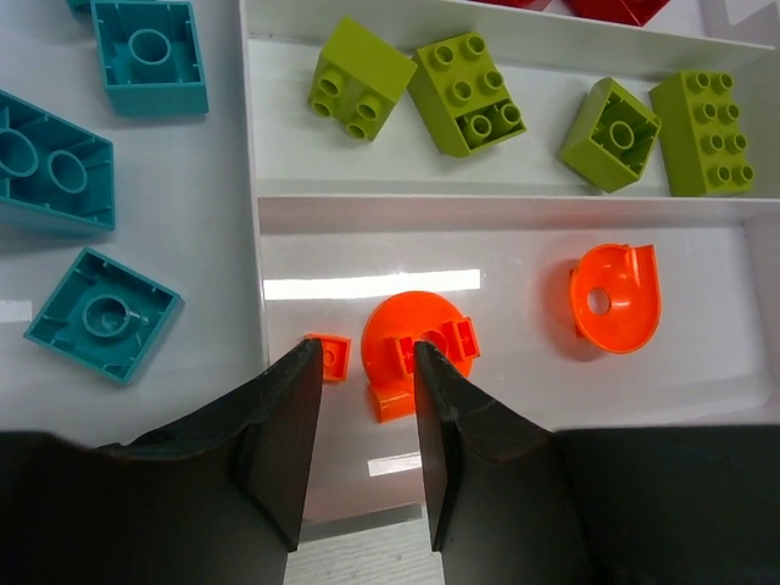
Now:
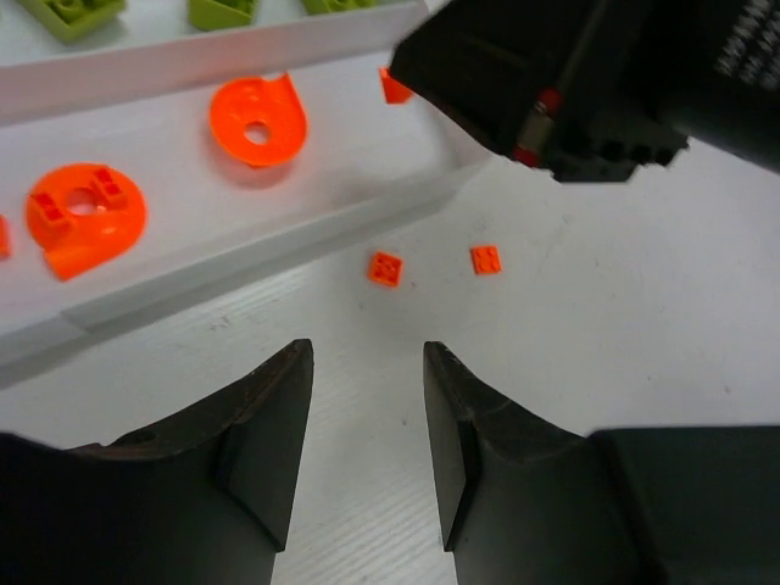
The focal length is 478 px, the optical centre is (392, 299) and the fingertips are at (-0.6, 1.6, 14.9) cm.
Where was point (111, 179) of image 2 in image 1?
[470, 334]
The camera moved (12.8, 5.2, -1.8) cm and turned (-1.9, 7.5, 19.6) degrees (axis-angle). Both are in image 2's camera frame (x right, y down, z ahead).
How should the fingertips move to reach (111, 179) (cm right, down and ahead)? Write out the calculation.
In image 1: (470, 334)
Lens distortion: small
With the camera's turn undone = (470, 334) rotated by (1.9, -7.5, -19.6) degrees = (412, 301)
Disparity in x = 412 - 111 = 301 px
Pixels from centre = 412 - 392 = 20 px
Depth = (focal length * move right - pixels from centre * move ahead) / disparity = (478 * 12.8 - 20 * (-1.8)) / 301 = (6118.4 - (-36)) / 301 = 6154.4 / 301 = 20.4 cm
Right of the camera: about -12.1 cm
Down from the camera: about -5.2 cm
Offset = (right, down, depth) - fingertips = (-12.1, -5.2, 20.4) - (-0.6, 1.6, 14.9) = (-11.5, -6.8, 5.5) cm
Would closing now pinch that exact spot? no
